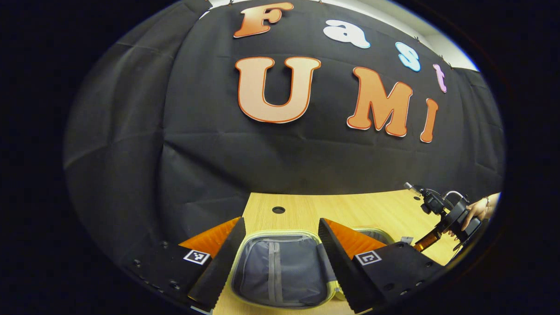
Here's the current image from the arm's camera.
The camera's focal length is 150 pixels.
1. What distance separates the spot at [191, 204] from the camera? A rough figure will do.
Somewhere near 65 centimeters.
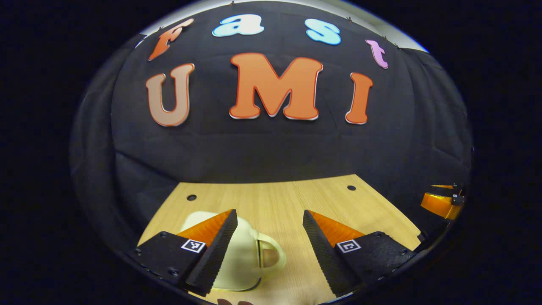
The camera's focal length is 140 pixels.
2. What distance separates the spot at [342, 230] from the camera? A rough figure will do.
Somewhere near 8 centimeters.
